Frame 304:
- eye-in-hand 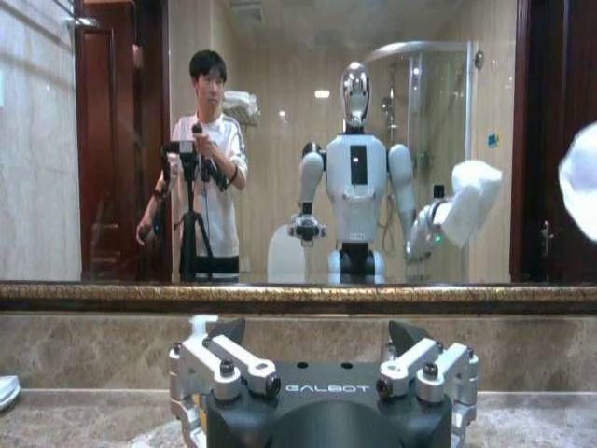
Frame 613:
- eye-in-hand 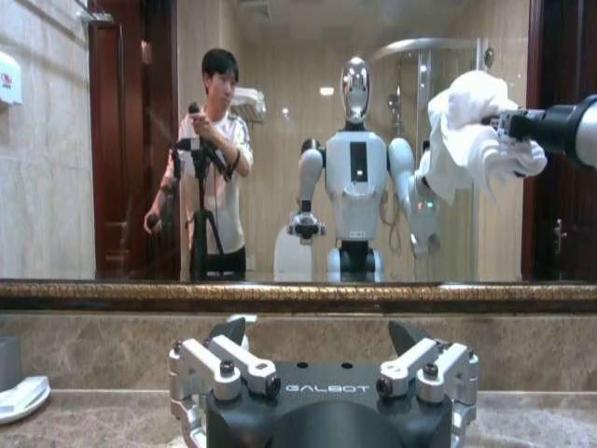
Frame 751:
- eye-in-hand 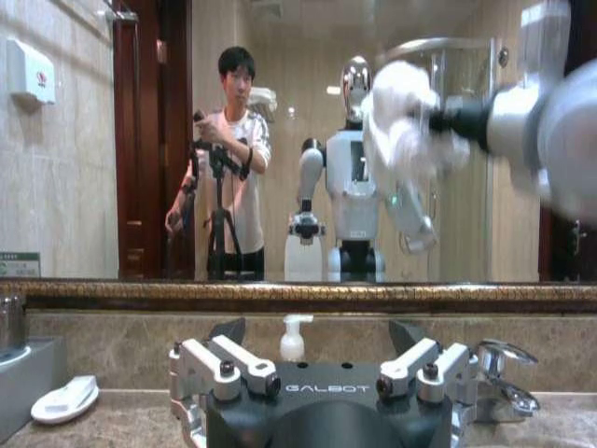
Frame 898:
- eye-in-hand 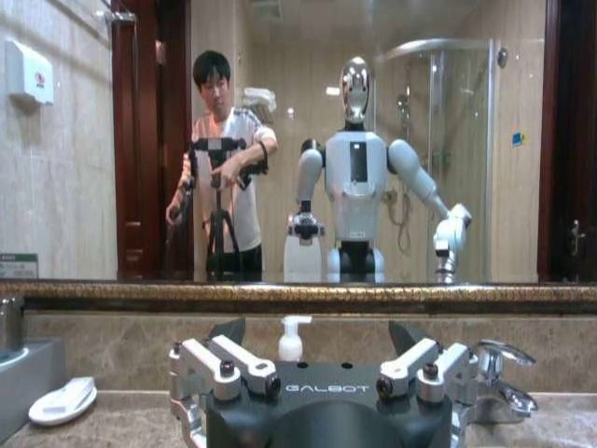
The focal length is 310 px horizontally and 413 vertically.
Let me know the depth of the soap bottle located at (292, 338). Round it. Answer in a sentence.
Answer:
It's roughly 2 ft from the lens.
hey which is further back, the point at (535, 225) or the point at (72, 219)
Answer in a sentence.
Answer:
The point at (535, 225) is the more distant one.
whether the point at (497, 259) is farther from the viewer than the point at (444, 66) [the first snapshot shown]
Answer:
No
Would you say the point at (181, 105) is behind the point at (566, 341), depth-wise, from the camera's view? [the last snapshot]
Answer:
Yes
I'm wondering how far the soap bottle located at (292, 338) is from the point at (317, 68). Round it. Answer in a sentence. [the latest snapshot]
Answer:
The distance is about 9 ft.
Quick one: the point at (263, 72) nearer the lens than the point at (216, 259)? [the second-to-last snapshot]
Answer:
No
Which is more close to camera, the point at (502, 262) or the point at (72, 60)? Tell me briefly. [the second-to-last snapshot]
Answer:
Going with the point at (72, 60).
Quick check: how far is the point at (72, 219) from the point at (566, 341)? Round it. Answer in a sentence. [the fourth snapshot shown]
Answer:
That's roughly 5 ft.
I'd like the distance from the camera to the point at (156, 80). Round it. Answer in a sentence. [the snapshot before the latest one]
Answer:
That's 6 ft.
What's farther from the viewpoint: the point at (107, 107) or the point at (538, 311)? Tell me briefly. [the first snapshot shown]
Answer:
The point at (107, 107).
